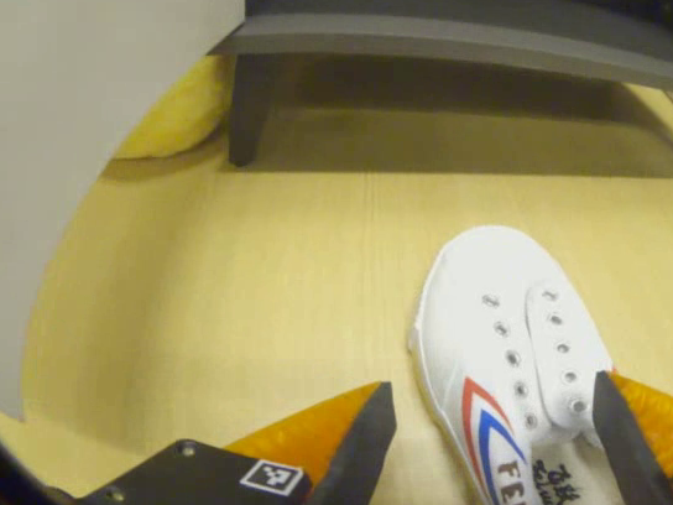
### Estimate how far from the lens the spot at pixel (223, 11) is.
Roughly 17.8cm.

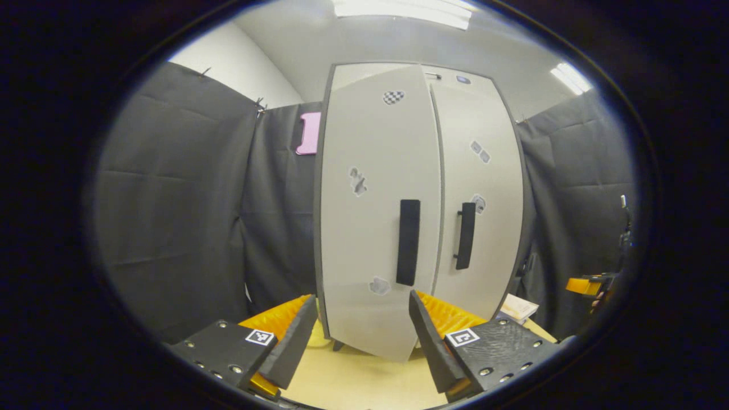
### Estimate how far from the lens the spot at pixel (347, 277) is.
Roughly 37.5cm.

